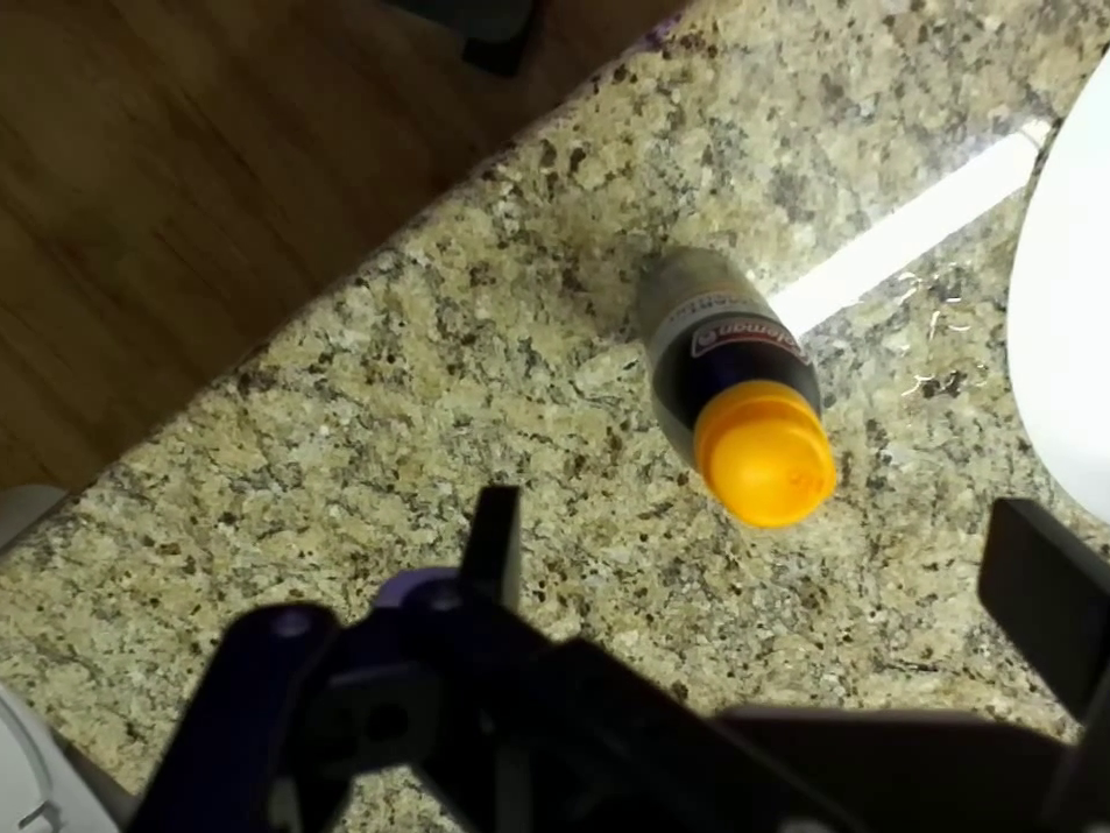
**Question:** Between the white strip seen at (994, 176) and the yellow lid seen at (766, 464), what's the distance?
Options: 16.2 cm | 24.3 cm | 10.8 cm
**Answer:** 24.3 cm

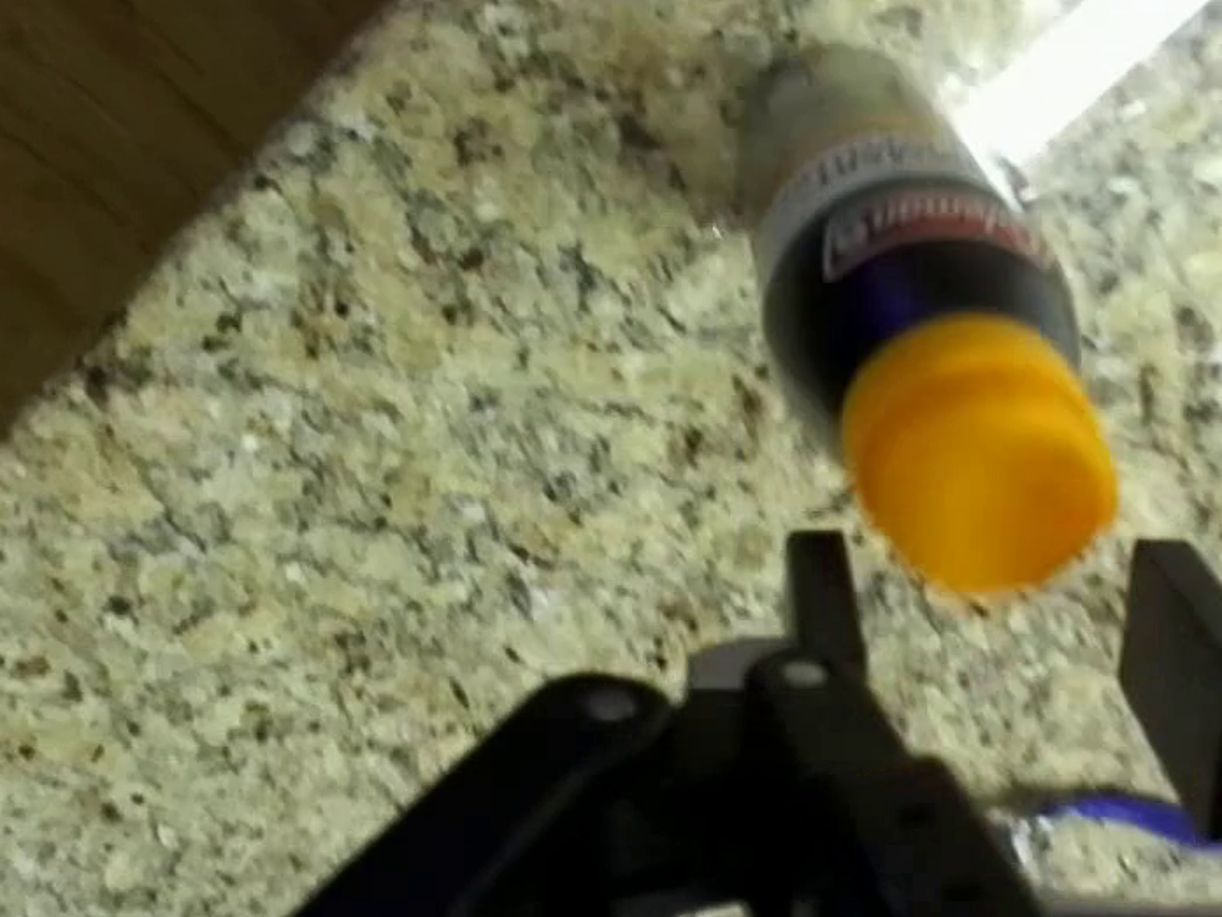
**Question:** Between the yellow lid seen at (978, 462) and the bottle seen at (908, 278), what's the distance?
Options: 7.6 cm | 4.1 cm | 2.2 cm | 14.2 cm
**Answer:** 4.1 cm

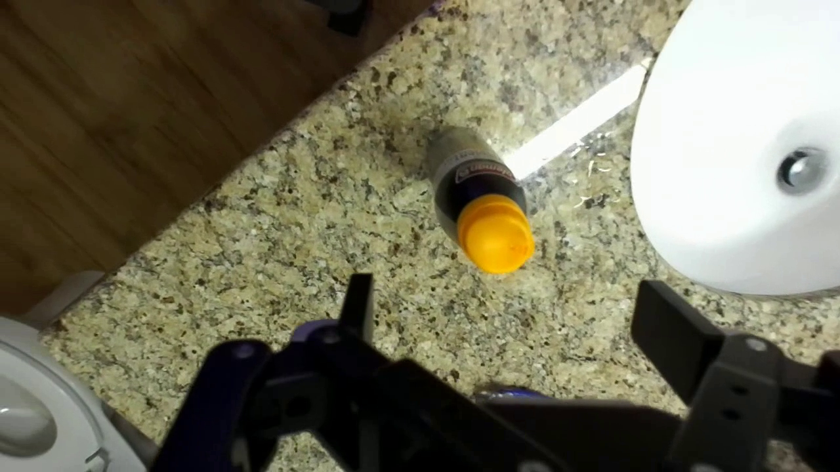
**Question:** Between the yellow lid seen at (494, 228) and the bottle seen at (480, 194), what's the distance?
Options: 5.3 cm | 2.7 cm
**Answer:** 2.7 cm

